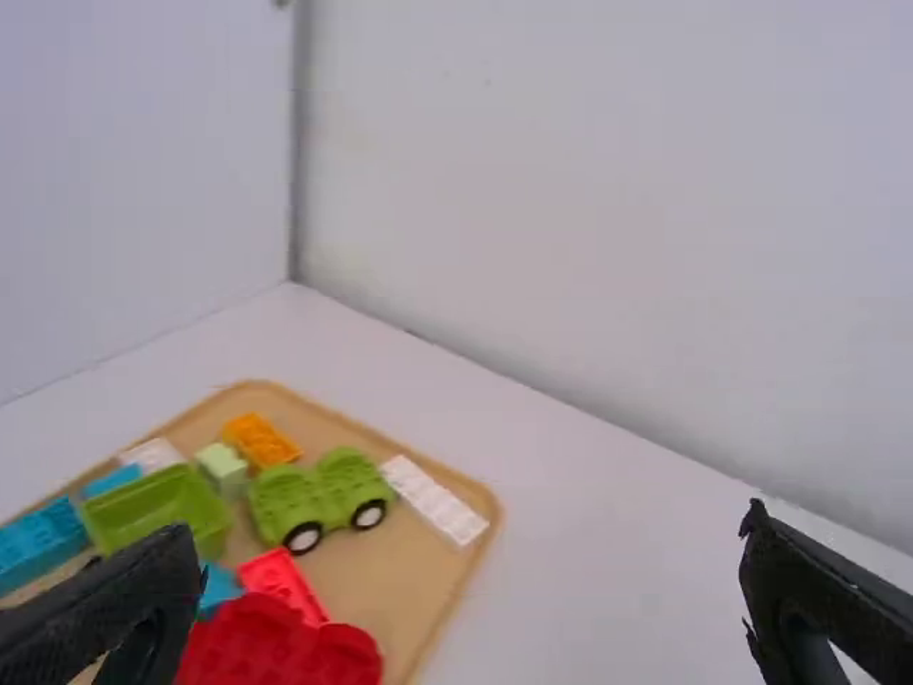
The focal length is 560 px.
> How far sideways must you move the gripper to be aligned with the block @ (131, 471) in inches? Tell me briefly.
Just about 8.9 inches to the left.
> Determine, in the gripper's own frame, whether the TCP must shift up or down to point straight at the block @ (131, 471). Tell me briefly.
You'd move down.
